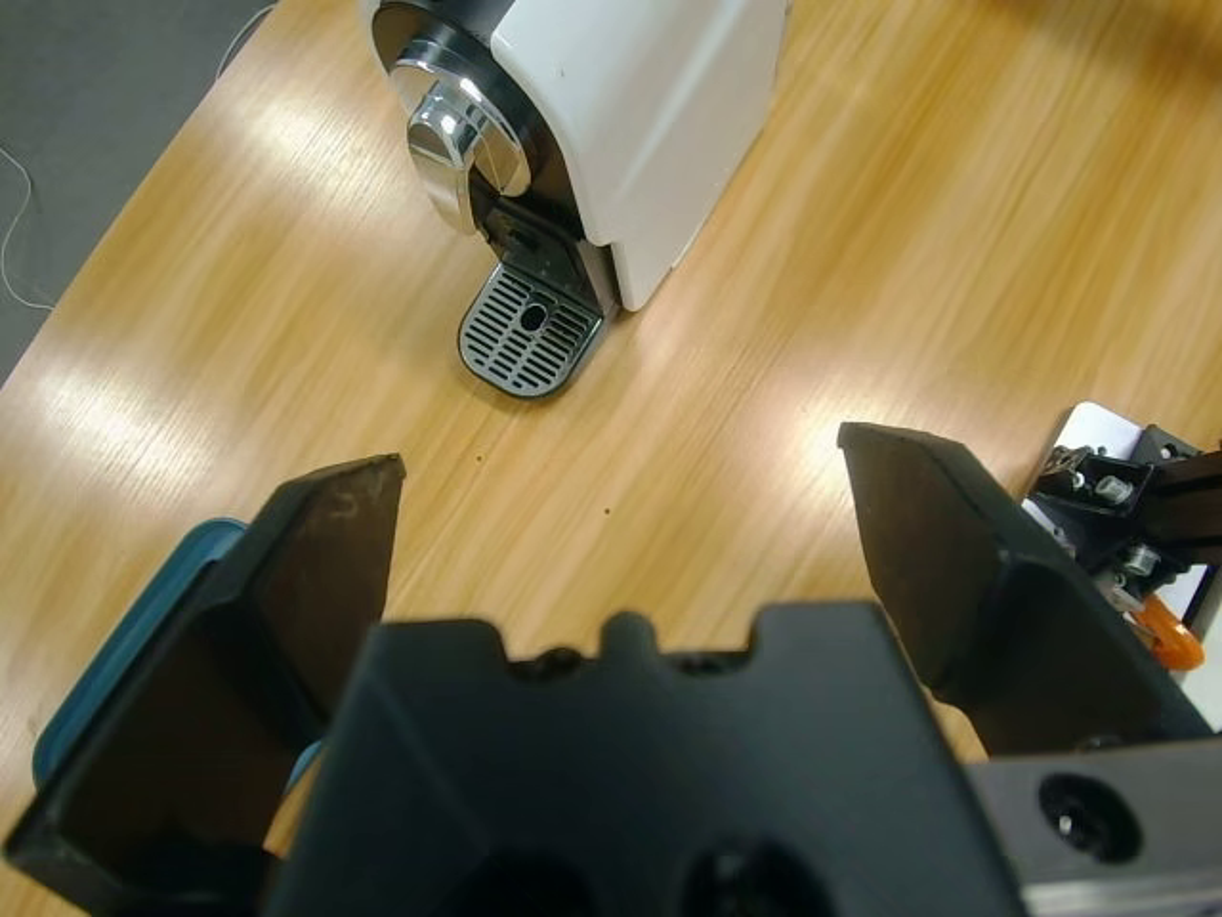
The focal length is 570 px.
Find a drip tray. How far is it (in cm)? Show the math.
Position in the image: (524, 339)
Endpoints: (470, 310), (578, 364)
Span in pixels = sqrt((578 - 470)**2 + (364 - 310)**2) = 121 px
True span ~ 8.2 cm
Distance from the camera = focal length * true span / span in pixels = 570 * 8.2 / 121 = 38.6 cm
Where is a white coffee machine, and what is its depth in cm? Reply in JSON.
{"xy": [583, 128], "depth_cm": 22.0}
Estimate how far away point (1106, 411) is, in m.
0.345
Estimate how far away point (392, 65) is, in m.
0.233
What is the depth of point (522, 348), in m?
0.372
